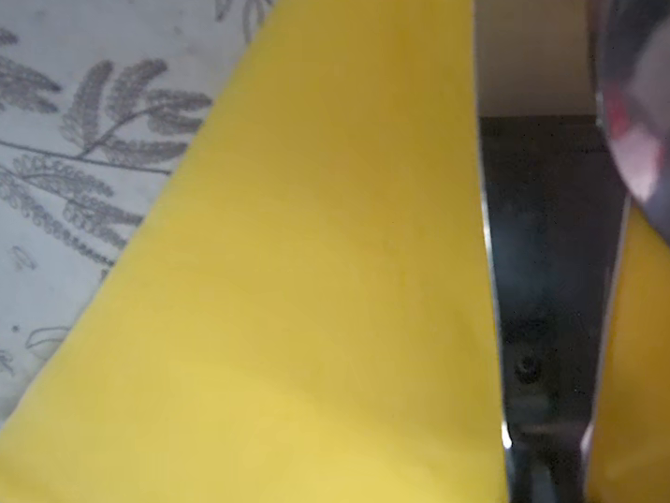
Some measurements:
Which of the spot at (x=148, y=439) and the spot at (x=370, y=402) is the camera farther from?
(a) the spot at (x=370, y=402) (b) the spot at (x=148, y=439)
(b)
Not the pixel distance, the real one: how far is the spot at (x=148, y=439) from the spot at (x=413, y=175)?
(a) 0.050 m (b) 0.083 m
(b)
Quick one: depth of the spot at (x=364, y=51)?
(a) 0.075 m (b) 0.130 m
(a)
Please report the distance between the lens and the spot at (x=520, y=439).
(a) 0.086 m (b) 0.062 m
(a)
